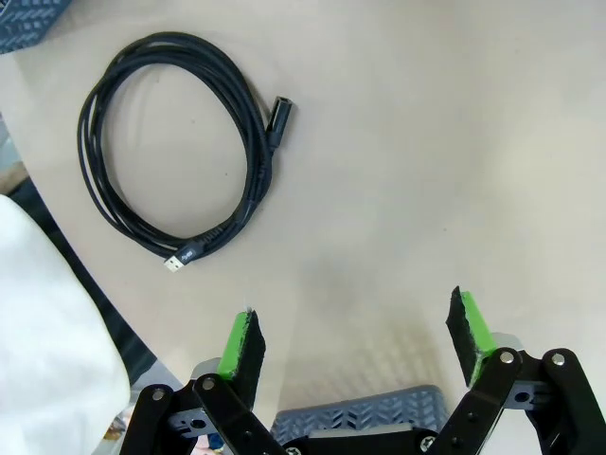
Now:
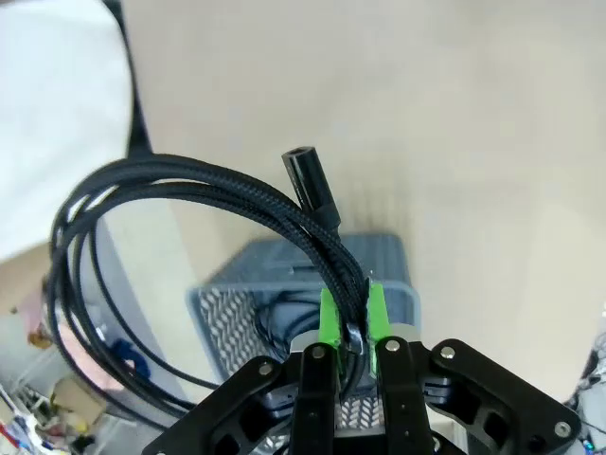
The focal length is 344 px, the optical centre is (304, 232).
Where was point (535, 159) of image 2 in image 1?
[578, 275]
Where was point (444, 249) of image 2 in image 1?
hidden
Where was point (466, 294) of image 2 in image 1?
hidden
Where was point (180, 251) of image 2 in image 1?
hidden
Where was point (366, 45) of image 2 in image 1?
[345, 215]
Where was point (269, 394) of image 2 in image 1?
on the gripper
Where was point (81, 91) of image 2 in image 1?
[49, 336]
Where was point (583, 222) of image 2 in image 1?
out of view
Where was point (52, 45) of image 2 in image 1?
out of view
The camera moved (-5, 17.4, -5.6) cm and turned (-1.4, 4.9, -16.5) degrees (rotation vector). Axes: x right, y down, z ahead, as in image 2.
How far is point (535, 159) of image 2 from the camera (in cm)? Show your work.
Match in image 1: (578, 275)
Lens distortion: too large to triangulate
Depth by eye ≈ 30.8 cm
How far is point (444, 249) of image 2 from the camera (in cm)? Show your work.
Match in image 1: hidden, so can't triangulate
Depth by eye ≈ 37.6 cm
